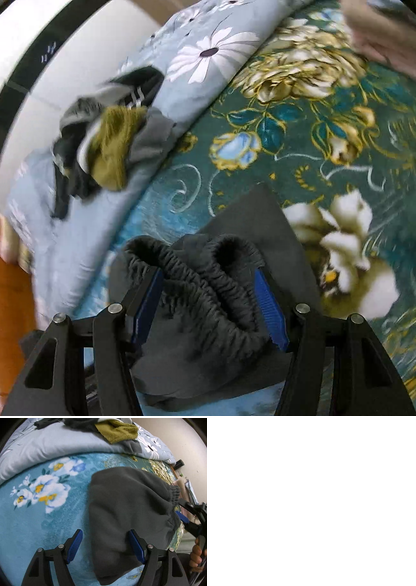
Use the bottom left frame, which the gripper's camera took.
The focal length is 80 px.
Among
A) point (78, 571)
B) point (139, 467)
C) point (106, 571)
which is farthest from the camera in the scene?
point (139, 467)

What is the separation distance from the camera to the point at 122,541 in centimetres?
10.7

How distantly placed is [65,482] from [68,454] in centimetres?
9.9

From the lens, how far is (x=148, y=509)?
128 millimetres

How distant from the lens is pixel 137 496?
4.98 inches

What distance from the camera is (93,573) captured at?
0.439 feet

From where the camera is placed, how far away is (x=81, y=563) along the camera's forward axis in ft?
0.436

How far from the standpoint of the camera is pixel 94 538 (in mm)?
116

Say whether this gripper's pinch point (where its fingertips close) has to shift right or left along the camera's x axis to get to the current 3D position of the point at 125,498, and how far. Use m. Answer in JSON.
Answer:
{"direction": "right", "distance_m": 0.034}

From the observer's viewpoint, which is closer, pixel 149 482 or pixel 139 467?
pixel 149 482

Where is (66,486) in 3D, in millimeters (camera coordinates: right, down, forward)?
(-87, -49, 161)

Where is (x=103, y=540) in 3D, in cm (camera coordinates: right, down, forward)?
(-0.1, 4.6, 10.8)

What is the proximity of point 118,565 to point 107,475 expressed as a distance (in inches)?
6.30

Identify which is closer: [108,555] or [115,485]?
[108,555]

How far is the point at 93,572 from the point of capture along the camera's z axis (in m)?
0.134

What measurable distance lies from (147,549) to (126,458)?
31.8 centimetres

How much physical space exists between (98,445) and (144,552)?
10.88 inches

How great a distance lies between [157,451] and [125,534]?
60.5 cm

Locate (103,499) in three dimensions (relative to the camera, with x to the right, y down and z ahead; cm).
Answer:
(-0.2, -1.5, 12.8)

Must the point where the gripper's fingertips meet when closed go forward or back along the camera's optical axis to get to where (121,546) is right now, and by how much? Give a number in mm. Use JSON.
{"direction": "back", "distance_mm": 26}

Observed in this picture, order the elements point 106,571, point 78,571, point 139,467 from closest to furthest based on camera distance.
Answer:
point 106,571, point 78,571, point 139,467

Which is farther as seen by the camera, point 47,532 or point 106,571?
point 47,532

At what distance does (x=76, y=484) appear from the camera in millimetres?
171

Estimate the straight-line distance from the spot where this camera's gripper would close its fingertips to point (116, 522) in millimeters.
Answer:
26

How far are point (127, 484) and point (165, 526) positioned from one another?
11.4 cm

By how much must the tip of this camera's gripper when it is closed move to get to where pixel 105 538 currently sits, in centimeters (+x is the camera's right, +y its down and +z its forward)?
(0.1, 0.9, -2.2)

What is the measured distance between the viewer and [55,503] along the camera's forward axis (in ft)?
0.475
